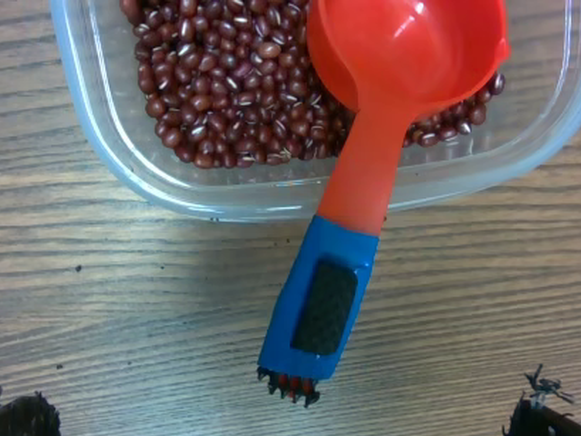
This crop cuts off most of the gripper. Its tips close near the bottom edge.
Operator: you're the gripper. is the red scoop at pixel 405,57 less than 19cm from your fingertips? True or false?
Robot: True
